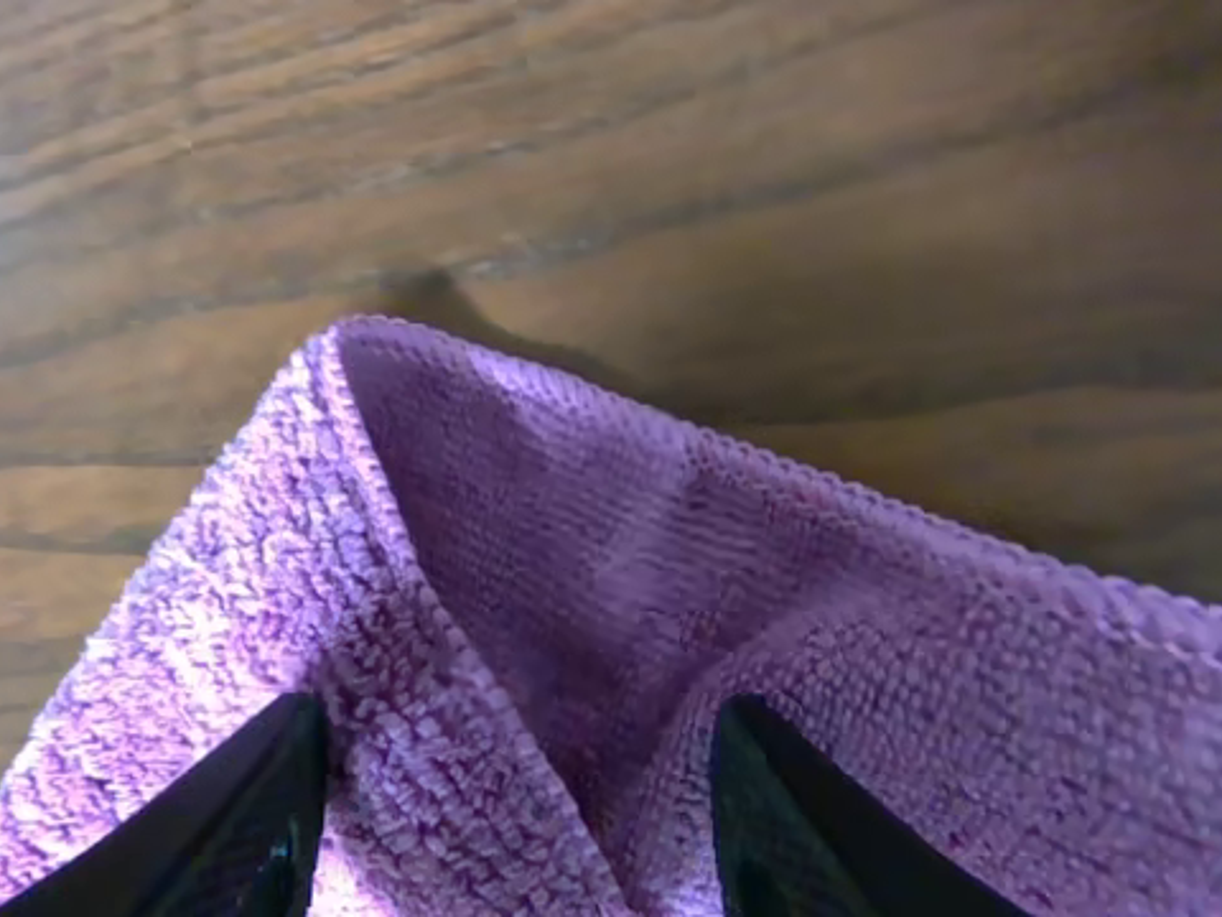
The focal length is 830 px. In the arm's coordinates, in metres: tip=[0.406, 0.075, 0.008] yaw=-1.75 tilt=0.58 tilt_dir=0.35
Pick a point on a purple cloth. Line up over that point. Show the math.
Purple cloth: at (474, 551)
Where the gripper would land: (507, 758)
Error right in the image ~ -0.007 m
Error up in the image ~ 0.023 m
Image right, in the arm's axes = (cos(yaw), sin(yaw)) = (cos(-1.75), sin(-1.75)) = (-0.178, -0.984)
Image up, in the arm's axes = (-sin(yaw), cos(yaw)) = (0.984, -0.178)
Move = error right * image right + error up * image up = -0.007 * (-0.178, -0.984) + 0.023 * (0.984, -0.178) = (0.024, 0.003) m
New position = tip + move = (0.406, 0.075) + (0.024, 0.003) = (0.430, 0.078) m
Length of the move = sqrt(0.024**2 + 0.003**2) = 0.024 m
Lined up to begin with (within 0.02 m)? 0.024 >= 0.02, so no
